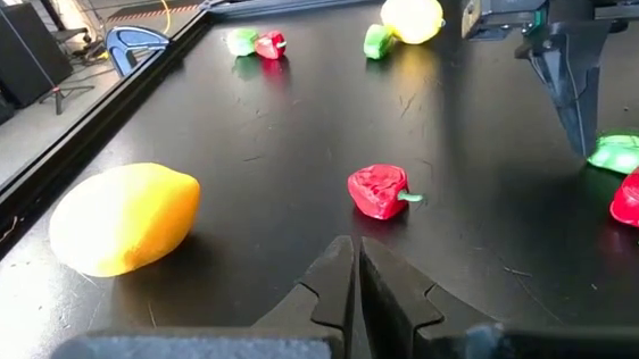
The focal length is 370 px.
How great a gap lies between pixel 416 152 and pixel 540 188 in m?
0.080

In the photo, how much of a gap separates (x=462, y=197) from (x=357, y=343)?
0.357 ft

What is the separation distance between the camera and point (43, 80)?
112.71 inches

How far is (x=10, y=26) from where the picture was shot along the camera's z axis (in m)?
2.656

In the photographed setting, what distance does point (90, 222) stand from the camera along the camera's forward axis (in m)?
0.188

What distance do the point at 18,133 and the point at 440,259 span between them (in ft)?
10.016

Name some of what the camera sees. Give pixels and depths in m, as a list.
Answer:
- red pepper (379, 193): 0.207 m
- lemon (124, 216): 0.191 m

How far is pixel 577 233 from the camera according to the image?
0.186 m

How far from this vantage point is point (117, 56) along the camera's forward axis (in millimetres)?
504

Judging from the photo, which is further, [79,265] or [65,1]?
[65,1]

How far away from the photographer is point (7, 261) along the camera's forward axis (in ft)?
0.810

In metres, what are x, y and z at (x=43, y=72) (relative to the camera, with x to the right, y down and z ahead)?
(-2.115, -0.823, 2.861)

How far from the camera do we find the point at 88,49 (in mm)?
3401

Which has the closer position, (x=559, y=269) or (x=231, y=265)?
(x=559, y=269)

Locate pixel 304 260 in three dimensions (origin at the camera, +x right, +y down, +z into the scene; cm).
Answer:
(-0.8, 4.5, 20.4)

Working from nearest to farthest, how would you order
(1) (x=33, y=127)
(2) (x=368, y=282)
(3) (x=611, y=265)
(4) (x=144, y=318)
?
(2) (x=368, y=282)
(3) (x=611, y=265)
(4) (x=144, y=318)
(1) (x=33, y=127)

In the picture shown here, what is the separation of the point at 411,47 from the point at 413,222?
0.247m

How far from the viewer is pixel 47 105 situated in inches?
107.45
